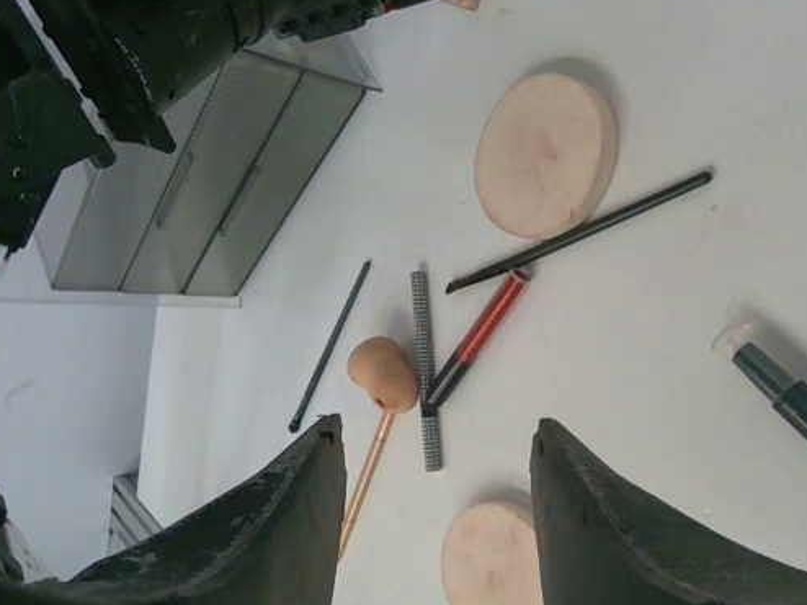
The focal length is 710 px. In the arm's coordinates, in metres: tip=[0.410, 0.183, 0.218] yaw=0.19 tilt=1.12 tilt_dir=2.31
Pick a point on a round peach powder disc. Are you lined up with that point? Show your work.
Round peach powder disc: at (489, 564)
Going straight down, the gripper lands at: (798, 384)
Error right in the image ≈ -0.168 m
Error up in the image ≈ -0.113 m
Image right, in the arm's axes = (cos(yaw), sin(yaw)) = (cos(0.19), sin(0.19)) = (0.982, 0.189)
Image up, in the arm's axes = (-sin(yaw), cos(yaw)) = (-0.189, 0.982)
Move = error right × image right + error up × image up = -0.168 × (0.982, 0.189) + (-0.113) × (-0.189, 0.982) = (-0.144, -0.143) m
Goal = tip + move = (0.410, 0.183) + (-0.144, -0.143) = (0.266, 0.040) m
Distance to move = √((-0.144)² + (-0.143)²) = 0.203 m
Lined up (within 0.02 m)? 0.203 ≥ 0.02, so no
